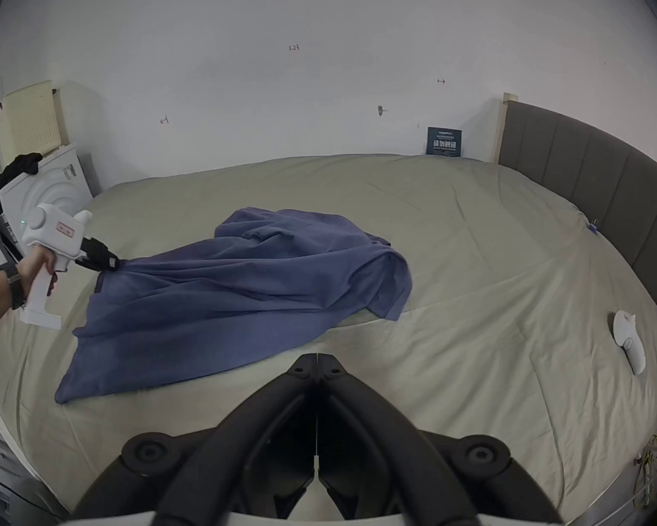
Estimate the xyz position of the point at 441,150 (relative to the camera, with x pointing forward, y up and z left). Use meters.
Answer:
(0.941, 0.508, -0.521)

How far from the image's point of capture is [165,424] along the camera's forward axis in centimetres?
18.8

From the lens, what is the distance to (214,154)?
92.9cm

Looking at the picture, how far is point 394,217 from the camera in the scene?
49.1cm

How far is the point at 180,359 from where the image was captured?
24.4 cm

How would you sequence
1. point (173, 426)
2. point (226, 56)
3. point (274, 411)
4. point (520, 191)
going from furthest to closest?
point (226, 56) > point (520, 191) > point (173, 426) > point (274, 411)

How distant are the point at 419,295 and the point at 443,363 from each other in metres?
0.108

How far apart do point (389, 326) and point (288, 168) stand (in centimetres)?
67.6

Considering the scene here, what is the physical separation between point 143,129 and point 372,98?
1.083 meters

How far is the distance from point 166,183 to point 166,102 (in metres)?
0.397

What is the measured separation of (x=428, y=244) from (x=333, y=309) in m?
0.233

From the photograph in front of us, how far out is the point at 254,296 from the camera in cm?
29.4

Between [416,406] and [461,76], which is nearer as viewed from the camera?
[416,406]

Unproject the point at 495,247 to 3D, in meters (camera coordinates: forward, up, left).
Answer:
(0.398, 0.027, -0.327)

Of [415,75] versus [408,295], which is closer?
[408,295]

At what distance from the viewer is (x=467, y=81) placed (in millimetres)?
727

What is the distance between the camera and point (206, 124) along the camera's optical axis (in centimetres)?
84.2

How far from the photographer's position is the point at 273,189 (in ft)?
2.088

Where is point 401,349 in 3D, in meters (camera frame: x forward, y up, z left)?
(0.269, -0.104, -0.087)

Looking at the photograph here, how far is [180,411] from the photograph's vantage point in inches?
8.01

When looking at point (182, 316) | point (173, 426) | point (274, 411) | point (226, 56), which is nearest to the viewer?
point (274, 411)

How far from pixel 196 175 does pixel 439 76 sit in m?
1.105
